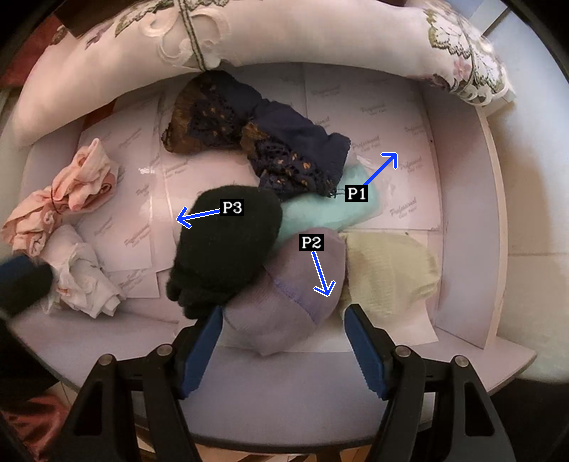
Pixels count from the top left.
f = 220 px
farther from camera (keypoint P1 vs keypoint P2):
keypoint P1
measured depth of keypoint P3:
23.3 cm
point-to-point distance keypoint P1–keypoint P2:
20.8 cm
